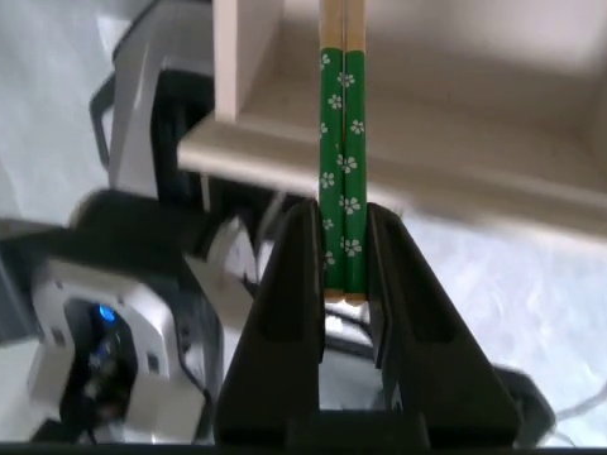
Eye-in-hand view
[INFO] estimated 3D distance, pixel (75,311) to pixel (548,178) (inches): 16.6
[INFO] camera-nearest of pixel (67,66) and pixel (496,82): pixel (496,82)
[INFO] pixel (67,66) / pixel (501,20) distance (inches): 36.8
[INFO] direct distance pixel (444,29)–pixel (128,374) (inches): 18.0
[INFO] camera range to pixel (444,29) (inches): 15.7
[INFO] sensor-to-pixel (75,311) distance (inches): 14.6
